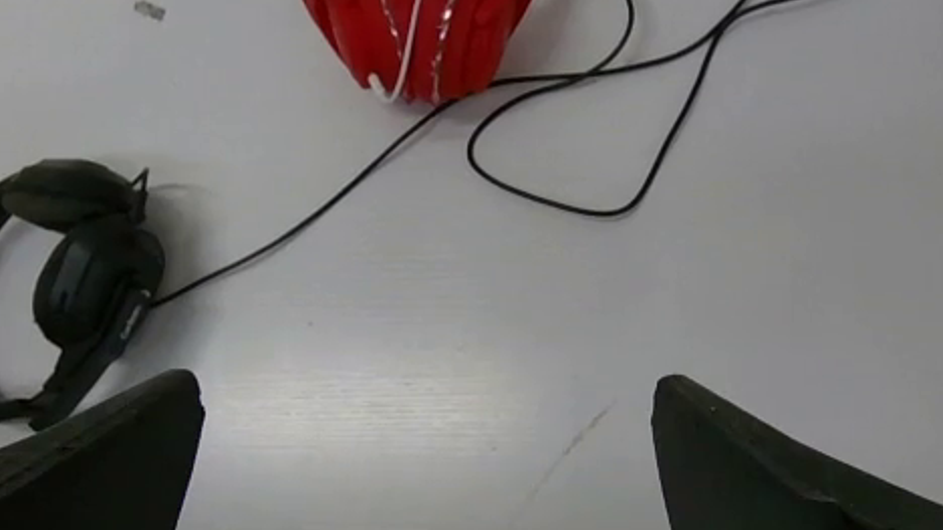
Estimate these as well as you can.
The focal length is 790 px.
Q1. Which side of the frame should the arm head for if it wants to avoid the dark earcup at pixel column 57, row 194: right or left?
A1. right

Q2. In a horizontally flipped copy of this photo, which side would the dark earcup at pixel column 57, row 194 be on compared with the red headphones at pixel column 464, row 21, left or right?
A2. right

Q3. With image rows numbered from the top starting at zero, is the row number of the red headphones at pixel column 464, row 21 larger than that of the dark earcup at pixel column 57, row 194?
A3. no

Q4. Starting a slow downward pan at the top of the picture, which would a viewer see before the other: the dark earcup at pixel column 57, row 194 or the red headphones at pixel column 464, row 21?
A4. the red headphones

